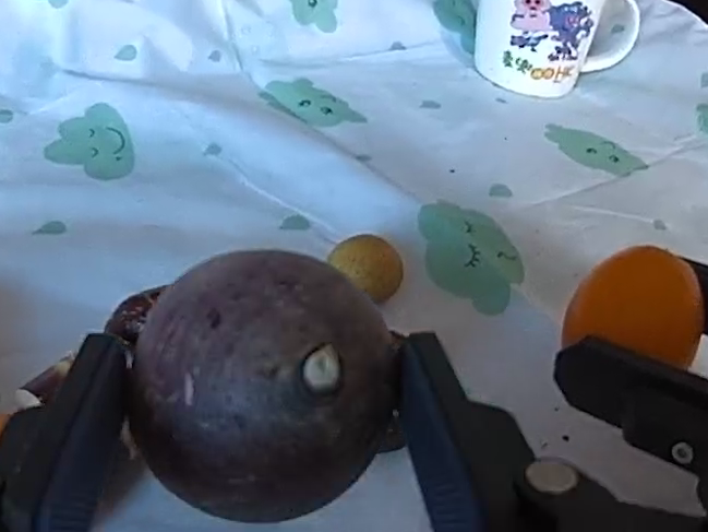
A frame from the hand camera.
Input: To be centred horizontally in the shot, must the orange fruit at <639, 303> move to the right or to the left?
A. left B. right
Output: A.
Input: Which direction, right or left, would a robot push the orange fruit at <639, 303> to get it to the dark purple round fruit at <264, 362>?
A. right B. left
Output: B.
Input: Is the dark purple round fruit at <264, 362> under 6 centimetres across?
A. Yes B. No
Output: A.
